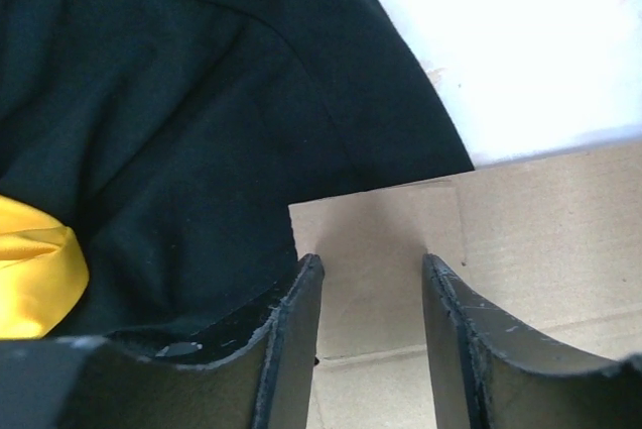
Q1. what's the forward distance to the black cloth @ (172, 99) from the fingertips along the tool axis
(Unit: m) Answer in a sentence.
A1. The black cloth @ (172, 99) lies ahead of the gripper tips, along the gripper axis, by 0.034 meters.

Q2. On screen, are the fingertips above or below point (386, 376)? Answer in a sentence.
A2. In the shot, the fingertips are above point (386, 376).

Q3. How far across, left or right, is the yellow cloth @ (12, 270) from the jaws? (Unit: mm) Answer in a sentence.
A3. The left/right gap between the gripper fingers and the yellow cloth @ (12, 270) measures 100 millimeters to the left.

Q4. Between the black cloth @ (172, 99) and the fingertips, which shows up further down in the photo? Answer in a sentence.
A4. The fingertips are further down in the photo.

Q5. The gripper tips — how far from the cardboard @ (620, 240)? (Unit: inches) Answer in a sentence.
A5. From the fingertips, the distance to the cardboard @ (620, 240) comes to 3.5 inches.

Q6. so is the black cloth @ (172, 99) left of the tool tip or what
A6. Yes.

